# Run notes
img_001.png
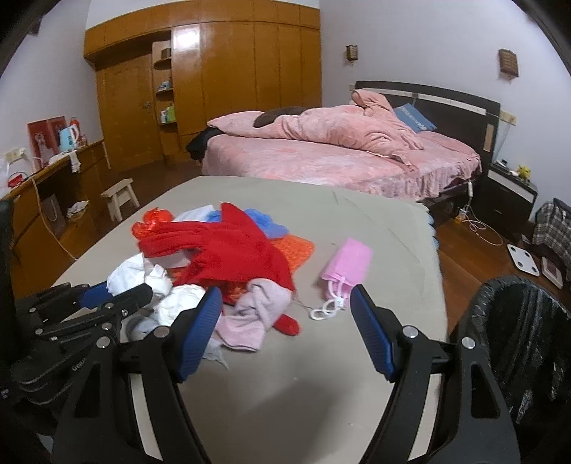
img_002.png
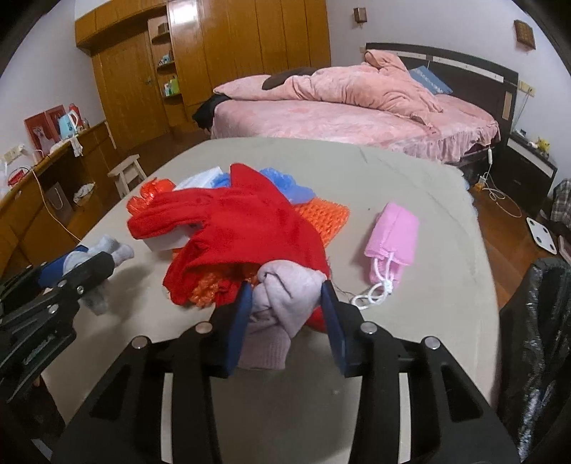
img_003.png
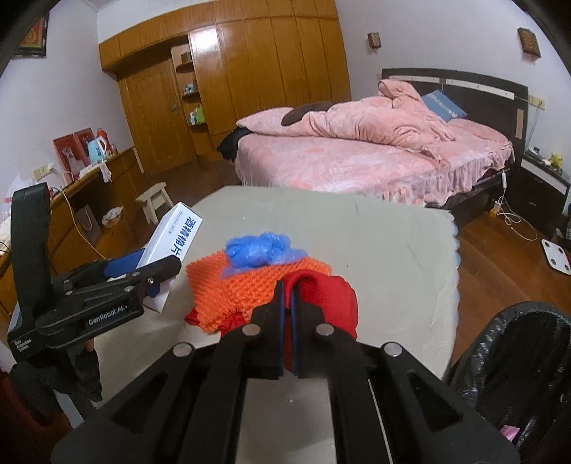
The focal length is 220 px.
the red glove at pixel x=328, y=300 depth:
0.13 metres
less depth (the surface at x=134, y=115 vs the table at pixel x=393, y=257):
the table at pixel x=393, y=257
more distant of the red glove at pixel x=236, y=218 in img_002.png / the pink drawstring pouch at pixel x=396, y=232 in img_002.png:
the pink drawstring pouch
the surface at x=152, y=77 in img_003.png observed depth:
2.29 metres
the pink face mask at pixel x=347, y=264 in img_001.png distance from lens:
0.23 metres
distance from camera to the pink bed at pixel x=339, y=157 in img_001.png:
0.84 metres
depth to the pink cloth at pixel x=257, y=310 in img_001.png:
0.18 metres
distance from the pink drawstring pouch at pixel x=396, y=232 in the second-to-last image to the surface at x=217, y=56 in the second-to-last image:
3.14 metres
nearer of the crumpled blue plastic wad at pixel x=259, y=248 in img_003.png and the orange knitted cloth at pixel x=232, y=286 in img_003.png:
the orange knitted cloth
